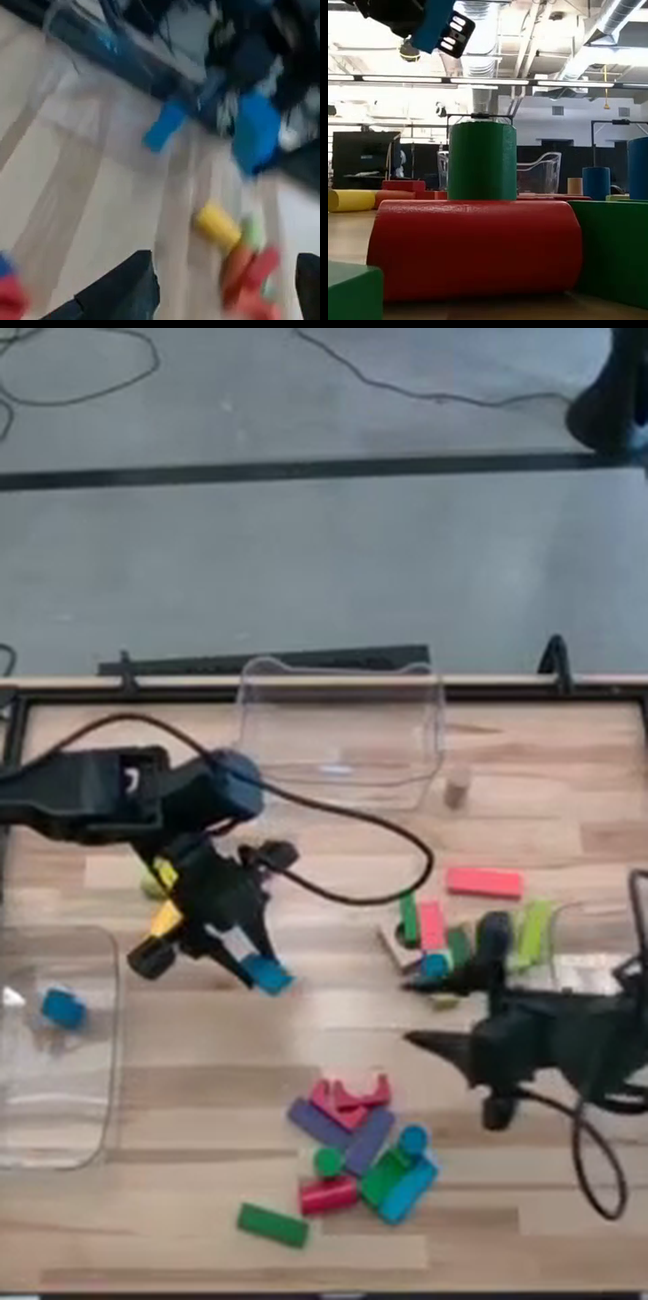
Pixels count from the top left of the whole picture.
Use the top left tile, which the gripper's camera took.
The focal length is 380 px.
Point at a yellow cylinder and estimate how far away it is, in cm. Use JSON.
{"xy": [217, 225], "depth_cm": 48.3}
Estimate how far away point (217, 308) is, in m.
0.434
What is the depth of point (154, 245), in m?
0.434
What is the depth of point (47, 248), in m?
0.354
